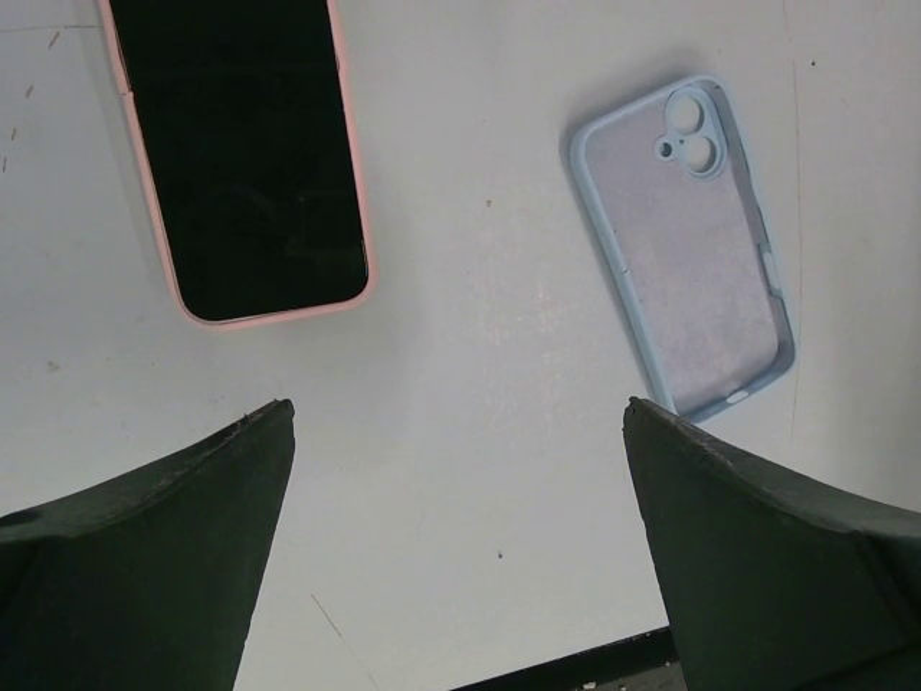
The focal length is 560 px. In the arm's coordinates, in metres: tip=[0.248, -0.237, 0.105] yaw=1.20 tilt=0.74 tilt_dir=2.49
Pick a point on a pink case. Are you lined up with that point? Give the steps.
Pink case: pixel (117, 58)
Spot straight below the gripper: (406, 354)
Gap right in the picture ~ -0.095 m
Gap up in the picture ~ 0.107 m
Picture right, in the arm's axes = (cos(yaw), sin(yaw)) = (cos(1.20), sin(1.20)) = (0.362, 0.932)
Picture up, in the arm's axes = (-sin(yaw), cos(yaw)) = (-0.932, 0.362)
Move = gap right * picture right + gap up * picture up = -0.095 * (0.362, 0.932) + 0.107 * (-0.932, 0.362) = (-0.134, -0.050) m
New position = tip + move = (0.248, -0.237) + (-0.134, -0.050) = (0.114, -0.287) m
Length of the move = sqrt((-0.134)**2 + (-0.050)**2) = 0.143 m
Lined up (within 0.02 m)? 0.143 >= 0.02, so no
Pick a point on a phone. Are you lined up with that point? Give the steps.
Phone: pixel (232, 85)
Spot straight below the gripper: (406, 354)
Gap right in the picture ~ -0.061 m
Gap up in the picture ~ 0.101 m
Picture right, in the arm's axes = (cos(yaw), sin(yaw)) = (cos(1.20), sin(1.20)) = (0.362, 0.932)
Picture up, in the arm's axes = (-sin(yaw), cos(yaw)) = (-0.932, 0.362)
Move = gap right * picture right + gap up * picture up = -0.061 * (0.362, 0.932) + 0.101 * (-0.932, 0.362) = (-0.116, -0.020) m
New position = tip + move = (0.248, -0.237) + (-0.116, -0.020) = (0.132, -0.257) m
Length of the move = sqrt((-0.116)**2 + (-0.020)**2) = 0.118 m
Lined up (within 0.02 m)? 0.118 >= 0.02, so no
